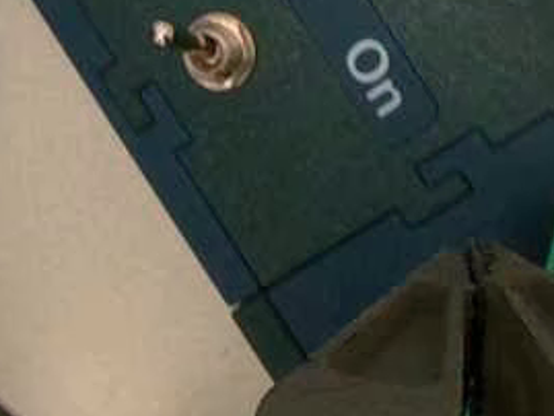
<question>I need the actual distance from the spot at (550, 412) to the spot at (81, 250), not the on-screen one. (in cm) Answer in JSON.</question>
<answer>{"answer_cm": 25.3}</answer>
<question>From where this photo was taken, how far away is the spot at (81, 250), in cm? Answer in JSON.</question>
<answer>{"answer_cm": 32.5}</answer>
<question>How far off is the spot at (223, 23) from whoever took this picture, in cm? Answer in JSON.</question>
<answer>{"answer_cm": 19.2}</answer>
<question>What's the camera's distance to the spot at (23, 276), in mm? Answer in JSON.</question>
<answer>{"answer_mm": 336}</answer>
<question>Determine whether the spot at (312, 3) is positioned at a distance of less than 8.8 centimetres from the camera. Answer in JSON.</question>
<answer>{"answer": false}</answer>
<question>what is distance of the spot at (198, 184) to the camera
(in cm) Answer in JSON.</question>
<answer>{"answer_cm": 20.5}</answer>
